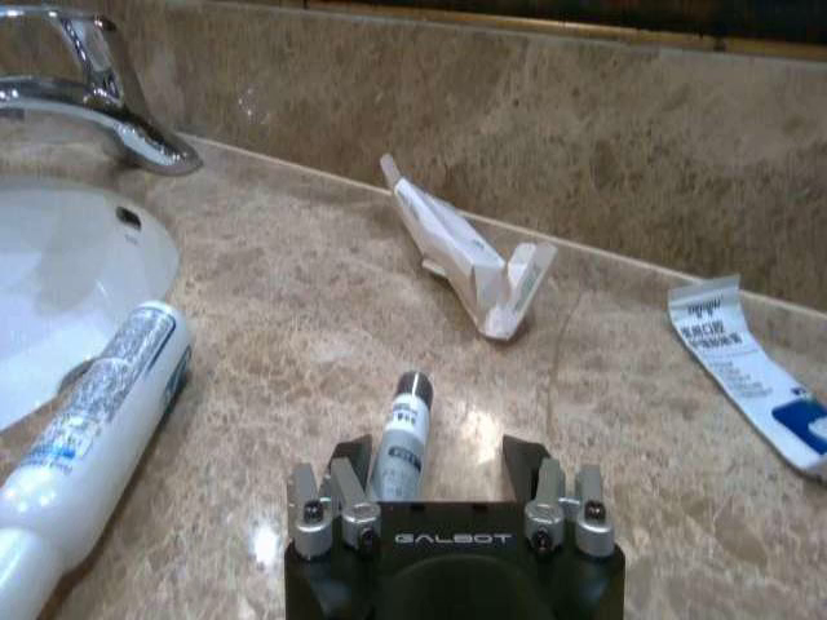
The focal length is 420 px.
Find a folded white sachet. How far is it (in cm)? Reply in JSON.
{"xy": [465, 260], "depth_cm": 27.0}
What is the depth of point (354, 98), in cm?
41.8
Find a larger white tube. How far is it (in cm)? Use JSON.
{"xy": [91, 432], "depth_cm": 18.5}
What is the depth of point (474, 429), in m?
0.236
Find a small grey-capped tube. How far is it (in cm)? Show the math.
Location: (402, 442)
Opposite edges: (383, 433), (428, 439)
Span in pixels = sqrt((428 - 383)^2 + (439 - 433)^2) = 45 px
Real span ≈ 2.1 cm
Distance = focal length * real span / span in pixels = 420 * 2.1 / 45 = 19.6 cm
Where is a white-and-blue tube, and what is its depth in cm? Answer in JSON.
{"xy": [750, 373], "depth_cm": 26.3}
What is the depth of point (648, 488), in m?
0.212
